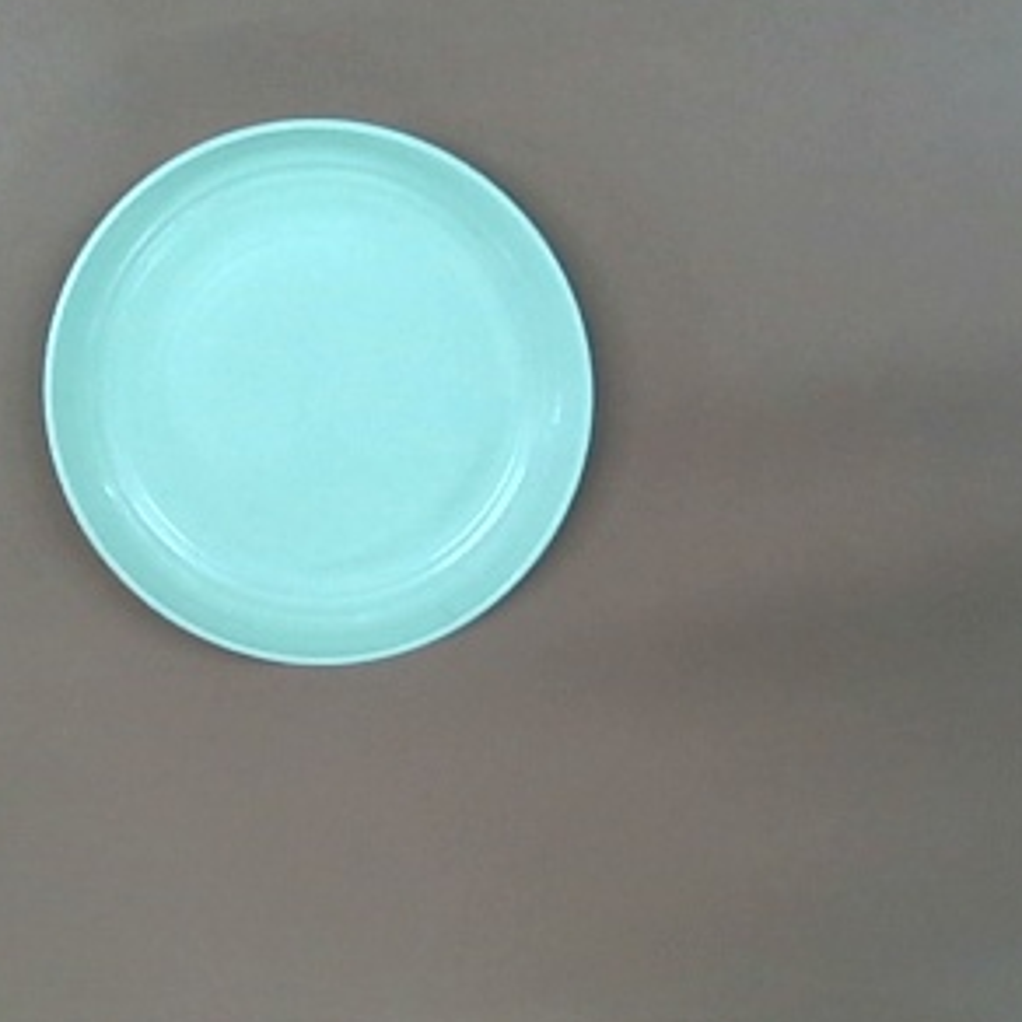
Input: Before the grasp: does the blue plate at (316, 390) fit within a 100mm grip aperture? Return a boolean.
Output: false
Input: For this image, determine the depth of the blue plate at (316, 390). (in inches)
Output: 20.1
